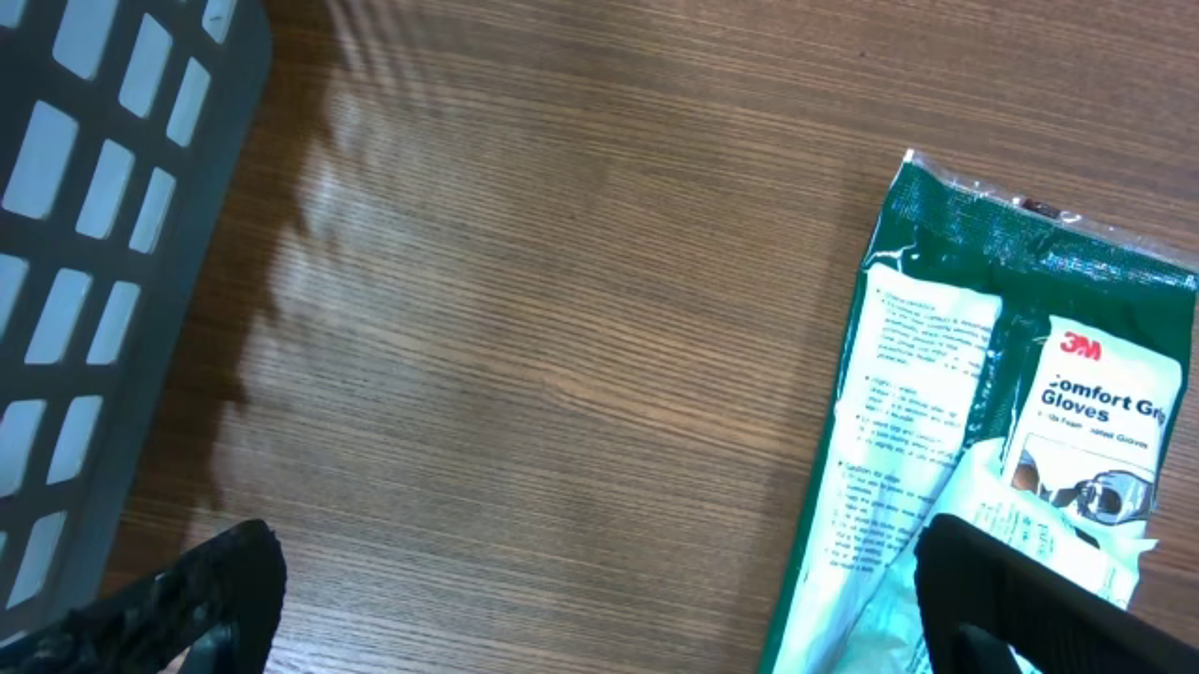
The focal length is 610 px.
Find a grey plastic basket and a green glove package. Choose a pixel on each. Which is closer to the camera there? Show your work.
Grey plastic basket: at (132, 73), depth ≈ 16.5 cm
Green glove package: at (1018, 349), depth ≈ 23.1 cm
Compare the depths: 16.5 < 23.1
Closer to the camera: grey plastic basket
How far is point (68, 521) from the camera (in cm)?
19.6
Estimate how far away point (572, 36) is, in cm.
25.1
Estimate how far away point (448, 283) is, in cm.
24.2
